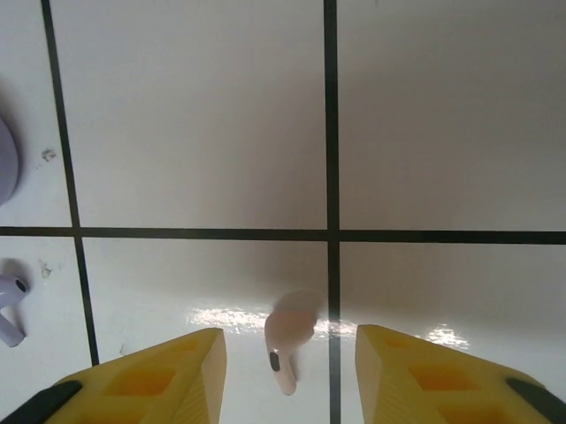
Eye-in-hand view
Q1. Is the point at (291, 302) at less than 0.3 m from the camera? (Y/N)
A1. Y.

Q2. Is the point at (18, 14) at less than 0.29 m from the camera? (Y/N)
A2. Y.

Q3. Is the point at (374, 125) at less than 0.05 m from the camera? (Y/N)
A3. N.

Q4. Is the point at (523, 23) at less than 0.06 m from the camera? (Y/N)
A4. N.

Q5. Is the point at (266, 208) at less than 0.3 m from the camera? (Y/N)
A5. Y.

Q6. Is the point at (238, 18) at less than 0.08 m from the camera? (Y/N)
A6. N.

